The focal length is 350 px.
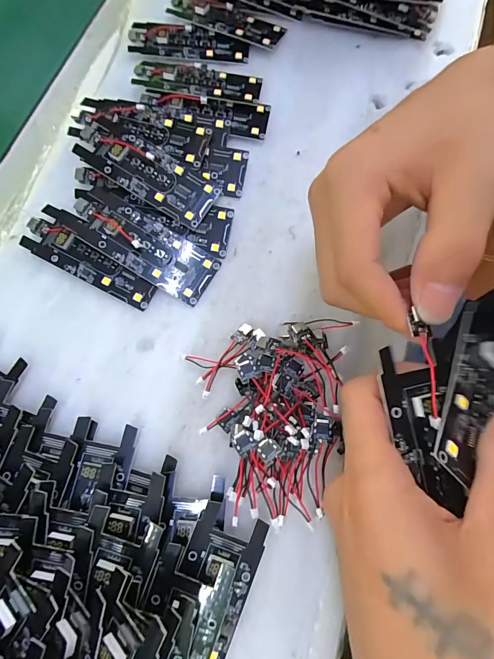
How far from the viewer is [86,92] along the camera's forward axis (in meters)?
0.292

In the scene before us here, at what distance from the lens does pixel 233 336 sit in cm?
22.4

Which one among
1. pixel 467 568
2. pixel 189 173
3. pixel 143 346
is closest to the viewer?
pixel 467 568

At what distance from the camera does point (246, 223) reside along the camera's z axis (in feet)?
0.819

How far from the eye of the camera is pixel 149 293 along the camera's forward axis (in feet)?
0.764

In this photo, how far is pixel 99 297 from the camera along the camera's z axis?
231 mm

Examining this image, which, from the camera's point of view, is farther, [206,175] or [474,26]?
[474,26]

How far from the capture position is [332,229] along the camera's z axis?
15.2 cm

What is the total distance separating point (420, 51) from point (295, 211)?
0.196 meters

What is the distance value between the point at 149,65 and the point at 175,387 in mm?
263

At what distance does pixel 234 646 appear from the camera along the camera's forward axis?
17.7 centimetres

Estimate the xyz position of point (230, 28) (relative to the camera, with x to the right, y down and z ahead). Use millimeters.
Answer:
(-14, -254, 295)

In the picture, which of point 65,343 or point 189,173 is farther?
point 189,173

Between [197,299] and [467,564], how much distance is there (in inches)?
7.38

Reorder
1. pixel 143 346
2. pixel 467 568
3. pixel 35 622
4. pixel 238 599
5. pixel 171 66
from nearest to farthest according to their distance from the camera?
pixel 467 568 < pixel 35 622 < pixel 238 599 < pixel 143 346 < pixel 171 66

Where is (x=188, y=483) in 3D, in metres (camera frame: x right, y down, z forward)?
(-0.033, 0.088, 0.199)

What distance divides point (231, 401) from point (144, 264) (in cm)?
10.6

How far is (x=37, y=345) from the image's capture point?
22.3cm

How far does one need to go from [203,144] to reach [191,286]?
0.108m

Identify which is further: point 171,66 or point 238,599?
point 171,66

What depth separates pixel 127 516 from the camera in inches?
7.11

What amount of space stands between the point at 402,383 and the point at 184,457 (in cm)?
12.8

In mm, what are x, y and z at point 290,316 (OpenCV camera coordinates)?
(28, -9, 230)
